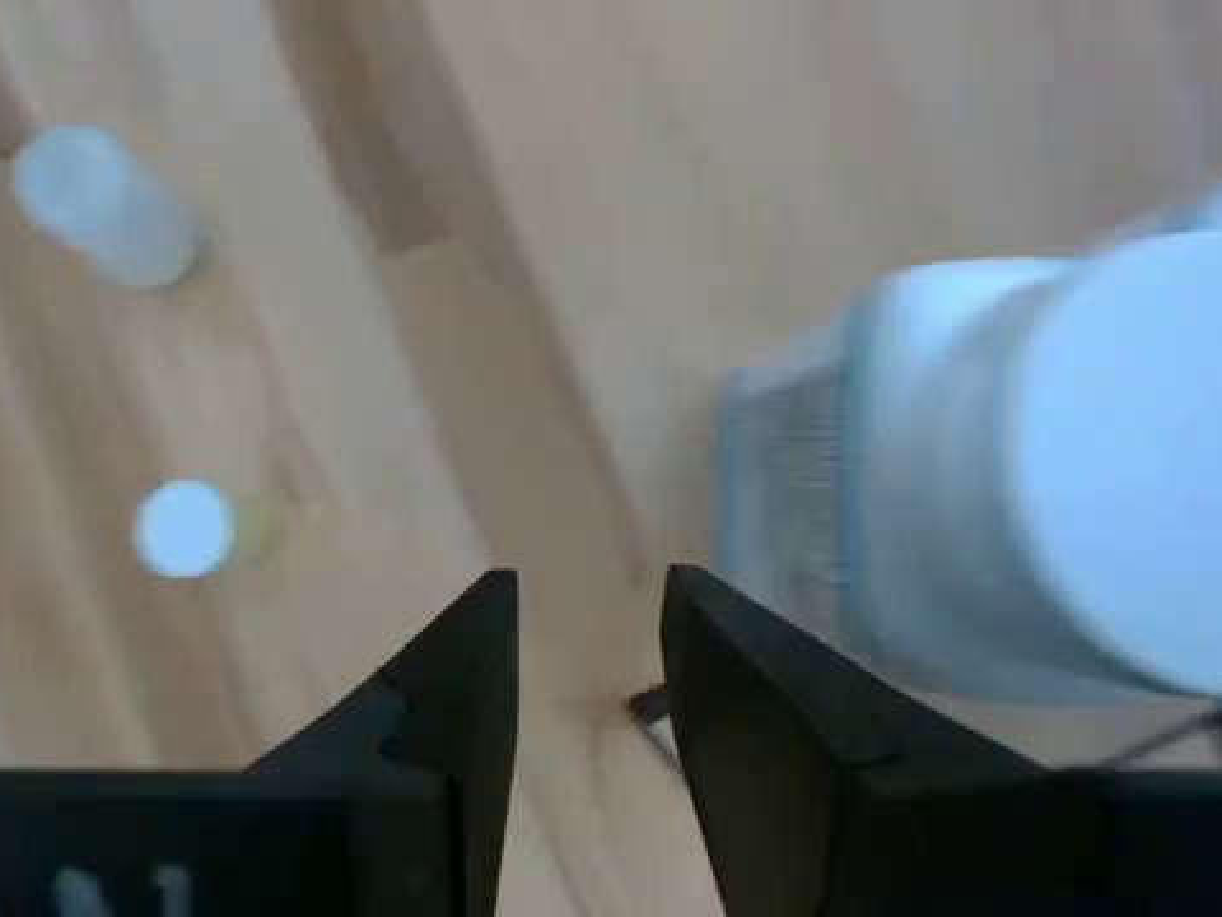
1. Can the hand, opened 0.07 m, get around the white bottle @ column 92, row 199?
yes
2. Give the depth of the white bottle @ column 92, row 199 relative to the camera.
23.4 cm
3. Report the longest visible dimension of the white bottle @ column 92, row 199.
5.9 cm
